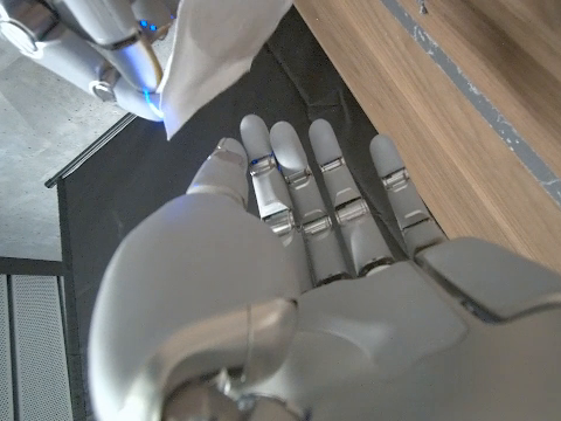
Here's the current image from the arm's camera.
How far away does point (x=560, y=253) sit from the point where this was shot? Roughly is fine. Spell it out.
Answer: Twenty-three centimetres
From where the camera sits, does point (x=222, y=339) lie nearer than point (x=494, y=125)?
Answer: Yes
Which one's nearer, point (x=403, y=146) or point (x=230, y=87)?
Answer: Point (x=403, y=146)
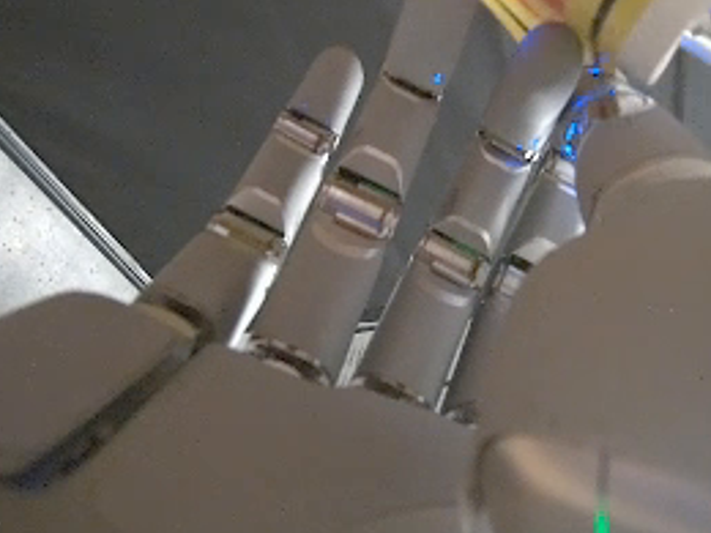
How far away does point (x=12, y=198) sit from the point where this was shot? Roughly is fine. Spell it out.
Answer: Ninety centimetres
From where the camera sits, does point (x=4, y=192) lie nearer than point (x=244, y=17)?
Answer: No
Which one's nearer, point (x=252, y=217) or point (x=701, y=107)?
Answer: Point (x=252, y=217)
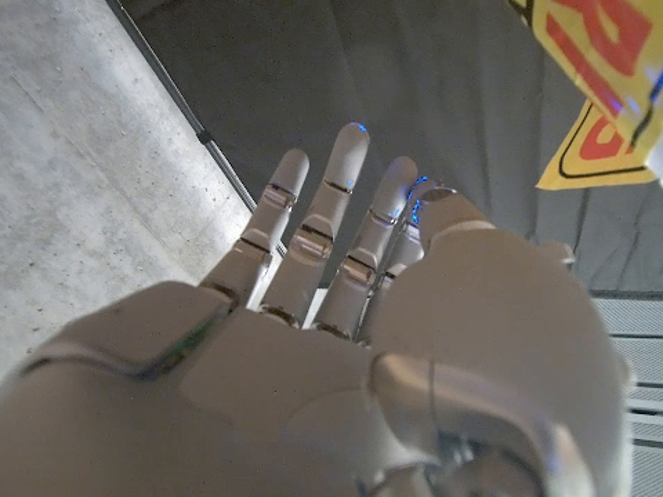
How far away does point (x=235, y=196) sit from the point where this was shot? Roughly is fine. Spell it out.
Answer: Ninety-five centimetres
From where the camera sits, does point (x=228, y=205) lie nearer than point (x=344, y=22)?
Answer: No
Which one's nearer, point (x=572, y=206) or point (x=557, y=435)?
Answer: Point (x=557, y=435)
